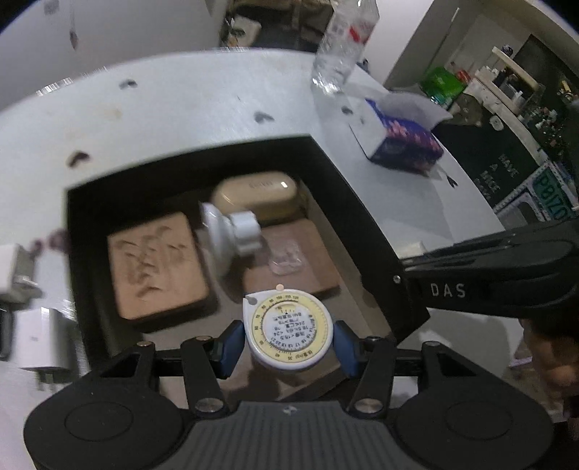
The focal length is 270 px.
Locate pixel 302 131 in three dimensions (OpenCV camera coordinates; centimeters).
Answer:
(1.7, -16.9, 31.5)

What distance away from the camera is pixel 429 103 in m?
0.28

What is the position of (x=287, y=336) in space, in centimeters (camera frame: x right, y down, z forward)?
(0.0, 3.7, 13.5)

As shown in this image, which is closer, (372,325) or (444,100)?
(372,325)

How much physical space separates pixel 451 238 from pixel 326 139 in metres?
0.21

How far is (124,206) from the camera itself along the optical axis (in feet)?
0.56

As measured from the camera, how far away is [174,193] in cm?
19.2

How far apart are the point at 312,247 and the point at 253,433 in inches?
6.92

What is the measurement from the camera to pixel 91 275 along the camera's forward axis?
14.6 cm

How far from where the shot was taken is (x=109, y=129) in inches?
9.30

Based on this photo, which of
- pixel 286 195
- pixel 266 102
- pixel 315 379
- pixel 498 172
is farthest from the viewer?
pixel 498 172

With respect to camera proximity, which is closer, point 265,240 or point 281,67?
point 265,240

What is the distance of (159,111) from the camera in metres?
0.27

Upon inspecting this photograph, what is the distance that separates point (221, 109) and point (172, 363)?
313mm

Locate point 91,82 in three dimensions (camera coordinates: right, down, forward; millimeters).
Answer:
(-313, -288, 265)

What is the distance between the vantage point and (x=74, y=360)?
0.14m

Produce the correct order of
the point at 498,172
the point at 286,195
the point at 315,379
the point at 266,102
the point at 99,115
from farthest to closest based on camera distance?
the point at 498,172 > the point at 266,102 > the point at 99,115 > the point at 286,195 > the point at 315,379

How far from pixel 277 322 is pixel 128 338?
10.9cm

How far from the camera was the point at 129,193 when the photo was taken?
164mm

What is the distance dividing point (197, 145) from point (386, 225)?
223 millimetres

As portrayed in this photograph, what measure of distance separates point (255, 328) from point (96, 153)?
25.5cm

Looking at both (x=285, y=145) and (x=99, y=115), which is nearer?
(x=285, y=145)

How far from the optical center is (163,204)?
0.625 feet
